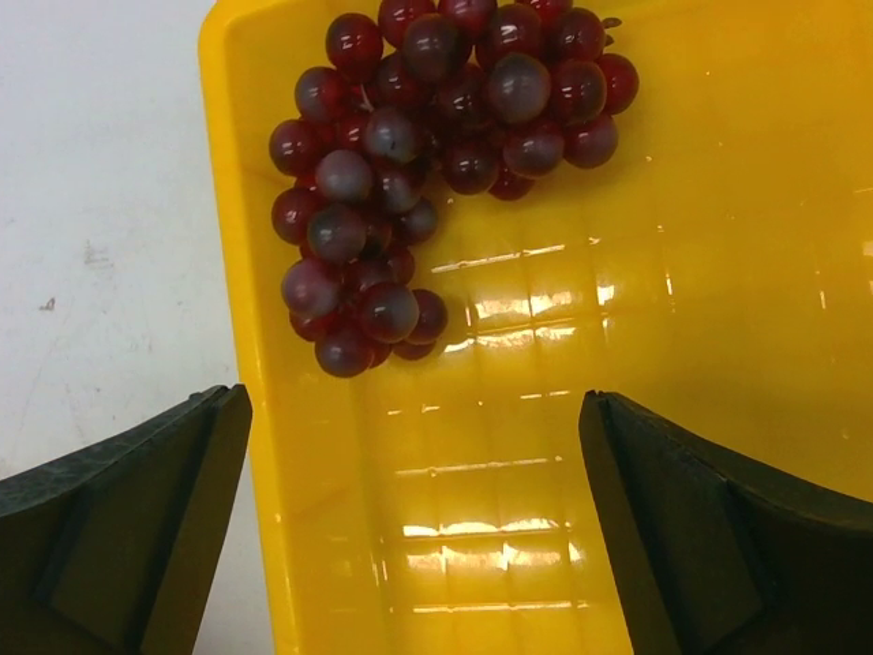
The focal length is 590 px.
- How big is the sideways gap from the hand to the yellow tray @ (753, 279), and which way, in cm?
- It's 12.3 cm right.
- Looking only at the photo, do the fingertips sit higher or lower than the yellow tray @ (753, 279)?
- The fingertips are lower in the photo.
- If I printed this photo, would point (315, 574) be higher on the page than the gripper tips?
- No.
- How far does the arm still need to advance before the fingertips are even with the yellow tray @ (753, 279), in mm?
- 69 mm forward.
